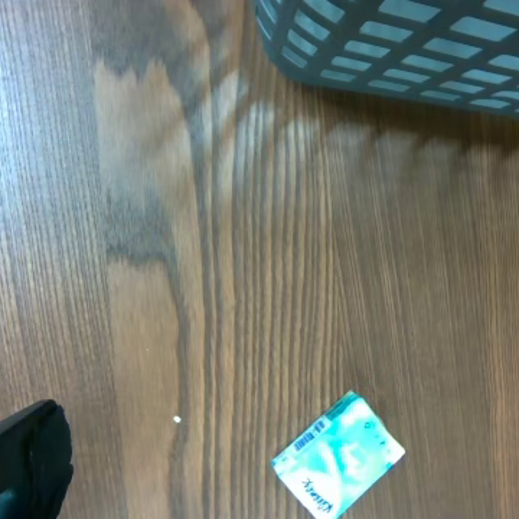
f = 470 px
1. does the green packet at x=345, y=453 fall within 20 inches of gripper tips
Yes
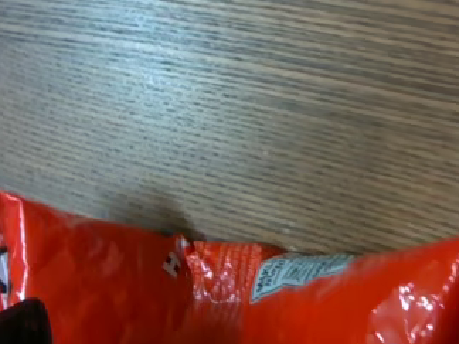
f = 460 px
2. does the packet at x=200, y=324 fall within 0.6 inches of gripper tips
No
